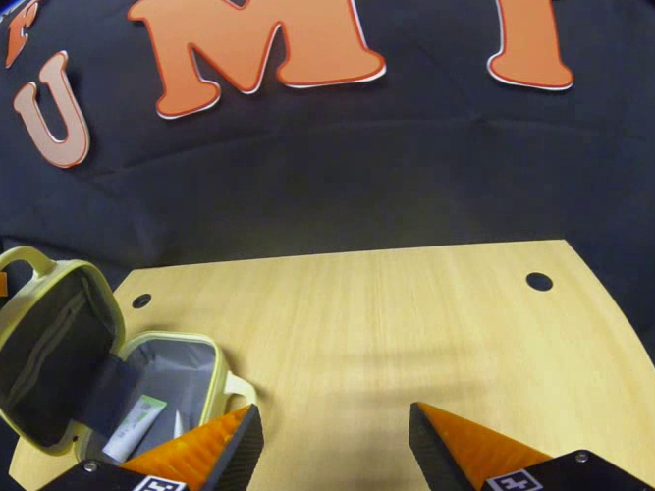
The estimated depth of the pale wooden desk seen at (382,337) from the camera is 0.465 m.
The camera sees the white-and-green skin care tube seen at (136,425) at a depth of 0.318 m.
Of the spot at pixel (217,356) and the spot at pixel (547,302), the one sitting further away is the spot at pixel (547,302).
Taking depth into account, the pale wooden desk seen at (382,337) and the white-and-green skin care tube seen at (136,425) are 0.407 m apart.
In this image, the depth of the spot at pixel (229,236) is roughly 0.653 m.
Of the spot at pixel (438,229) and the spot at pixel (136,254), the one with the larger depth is the spot at pixel (136,254).
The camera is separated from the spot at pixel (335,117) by 0.461 m.
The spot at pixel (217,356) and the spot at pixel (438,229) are 0.476 m apart.
